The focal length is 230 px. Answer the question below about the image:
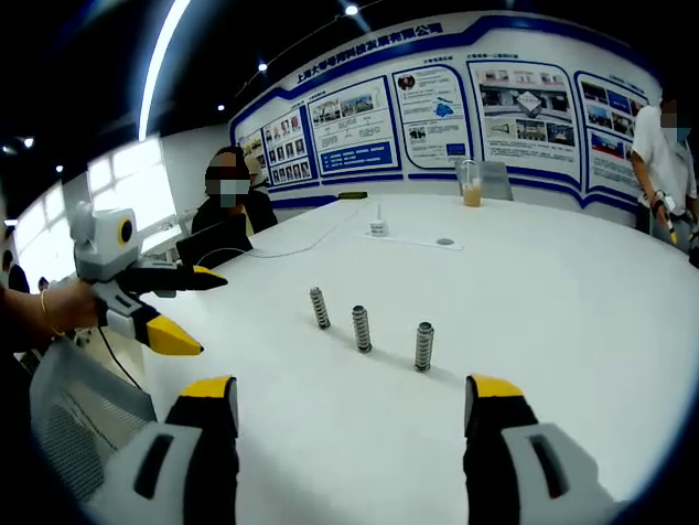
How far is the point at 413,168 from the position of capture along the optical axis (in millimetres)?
2165

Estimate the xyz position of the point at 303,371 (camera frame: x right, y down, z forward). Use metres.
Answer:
(-0.051, 0.120, 0.234)

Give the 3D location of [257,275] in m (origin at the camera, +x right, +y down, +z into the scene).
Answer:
(-0.210, 0.028, 0.500)

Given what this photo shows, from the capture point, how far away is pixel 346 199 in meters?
1.213

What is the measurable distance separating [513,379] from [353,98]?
2785 millimetres

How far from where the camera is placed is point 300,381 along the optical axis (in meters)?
0.220

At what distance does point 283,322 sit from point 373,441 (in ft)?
0.712

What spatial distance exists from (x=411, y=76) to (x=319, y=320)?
94.42 inches

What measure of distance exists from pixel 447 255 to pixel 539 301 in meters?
0.213

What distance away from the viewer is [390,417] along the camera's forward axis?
0.168 meters

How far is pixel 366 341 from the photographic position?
24.5 centimetres

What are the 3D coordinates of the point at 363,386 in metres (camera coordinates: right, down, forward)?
(0.013, 0.122, 0.205)

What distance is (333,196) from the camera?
3036 mm

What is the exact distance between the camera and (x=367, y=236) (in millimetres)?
599

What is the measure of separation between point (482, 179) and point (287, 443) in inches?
72.86

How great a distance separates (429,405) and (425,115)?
2328 millimetres

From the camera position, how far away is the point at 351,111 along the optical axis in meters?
2.244

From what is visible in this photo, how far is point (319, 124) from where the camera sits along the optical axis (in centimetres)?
258.2

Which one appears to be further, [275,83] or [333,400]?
[275,83]

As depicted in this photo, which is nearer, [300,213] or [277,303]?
[277,303]

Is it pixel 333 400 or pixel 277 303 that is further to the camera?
pixel 277 303

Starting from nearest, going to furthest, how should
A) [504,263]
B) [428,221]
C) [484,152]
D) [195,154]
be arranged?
1. [504,263]
2. [428,221]
3. [484,152]
4. [195,154]

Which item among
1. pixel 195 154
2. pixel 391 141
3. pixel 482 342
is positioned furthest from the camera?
pixel 195 154
